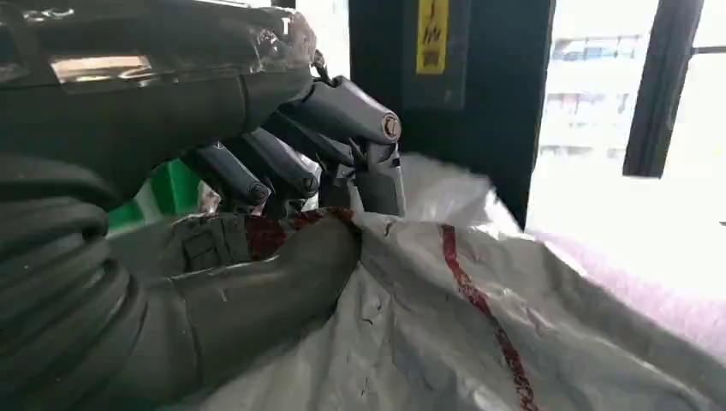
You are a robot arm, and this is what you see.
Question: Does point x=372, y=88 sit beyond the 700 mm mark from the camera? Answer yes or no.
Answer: no

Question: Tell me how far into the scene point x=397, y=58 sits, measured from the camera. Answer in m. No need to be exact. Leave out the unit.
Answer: 0.32

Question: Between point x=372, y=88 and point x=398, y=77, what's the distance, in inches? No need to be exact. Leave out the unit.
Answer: 1

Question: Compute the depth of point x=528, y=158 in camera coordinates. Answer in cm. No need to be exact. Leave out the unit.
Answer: 30

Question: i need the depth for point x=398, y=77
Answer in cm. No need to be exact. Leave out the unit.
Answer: 32

